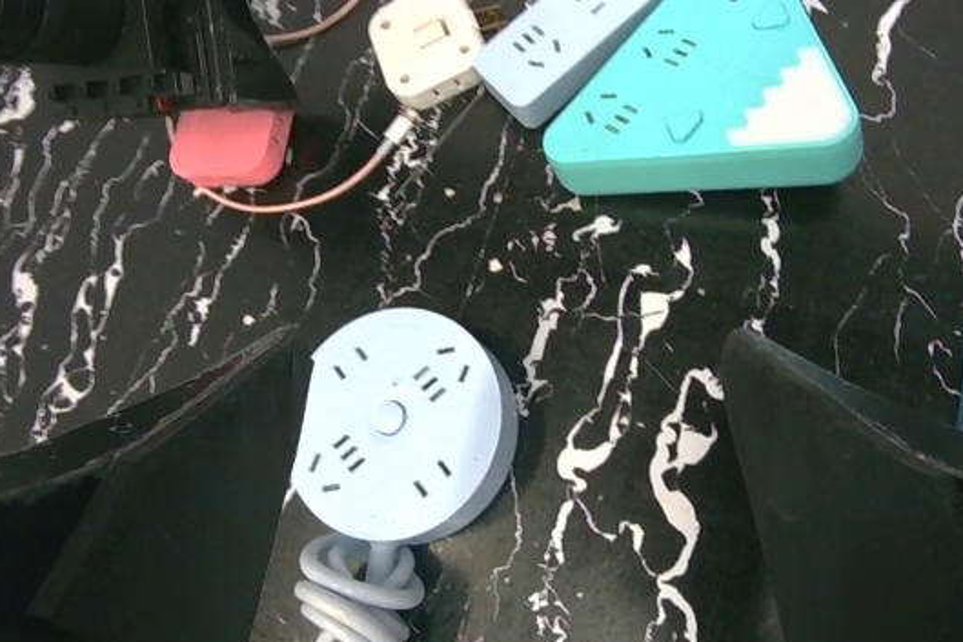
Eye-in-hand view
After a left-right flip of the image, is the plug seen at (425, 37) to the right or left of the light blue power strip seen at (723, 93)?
right

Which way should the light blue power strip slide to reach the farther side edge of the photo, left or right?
left

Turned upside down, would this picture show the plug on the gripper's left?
no

